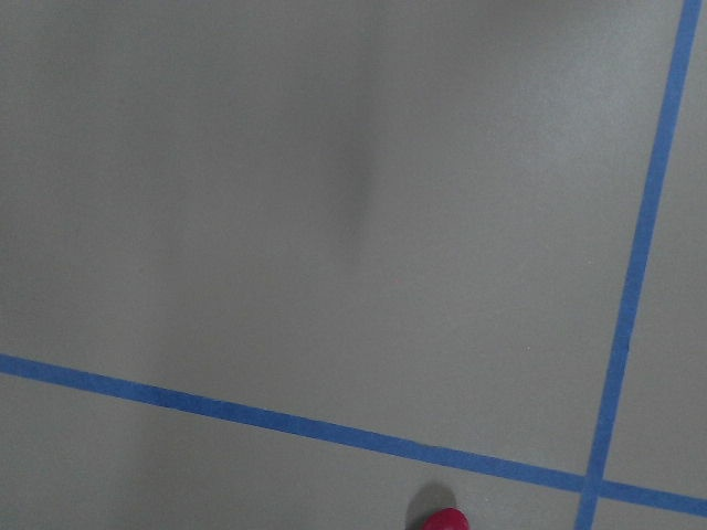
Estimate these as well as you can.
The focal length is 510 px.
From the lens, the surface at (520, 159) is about eleven inches away.
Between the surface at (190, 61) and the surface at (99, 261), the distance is five inches.
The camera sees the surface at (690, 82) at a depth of eleven inches.
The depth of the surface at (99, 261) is eleven inches.
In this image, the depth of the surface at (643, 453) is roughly eleven inches.
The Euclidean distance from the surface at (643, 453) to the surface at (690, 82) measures eight inches.
